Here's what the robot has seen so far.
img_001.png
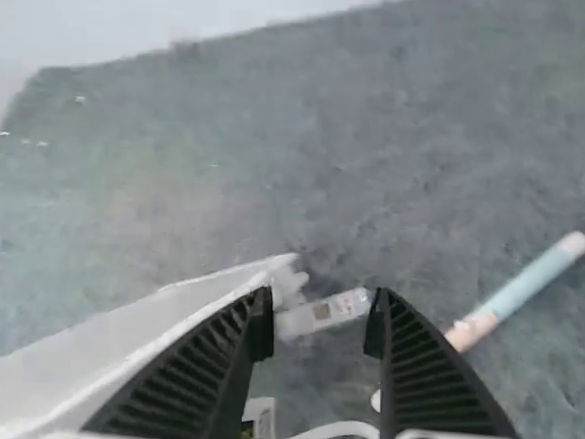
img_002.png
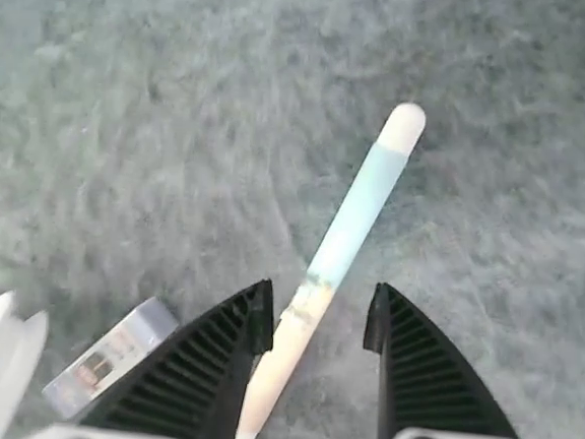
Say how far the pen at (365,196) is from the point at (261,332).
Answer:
Approximately 5.8 cm
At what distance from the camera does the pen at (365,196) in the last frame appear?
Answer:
Approximately 15.1 cm
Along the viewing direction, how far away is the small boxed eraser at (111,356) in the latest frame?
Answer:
Approximately 18.1 cm
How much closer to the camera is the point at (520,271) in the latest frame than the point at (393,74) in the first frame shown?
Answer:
21.1 cm
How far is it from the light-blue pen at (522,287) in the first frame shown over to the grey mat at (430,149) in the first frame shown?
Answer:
Approximately 11.5 cm
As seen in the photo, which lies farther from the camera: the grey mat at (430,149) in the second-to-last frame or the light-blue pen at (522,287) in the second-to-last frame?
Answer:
The grey mat
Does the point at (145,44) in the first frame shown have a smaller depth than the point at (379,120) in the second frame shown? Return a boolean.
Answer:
False
